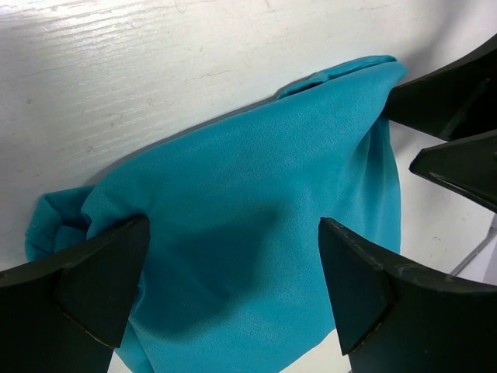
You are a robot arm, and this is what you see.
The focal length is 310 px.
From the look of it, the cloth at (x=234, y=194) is 6.4 inches from the camera.
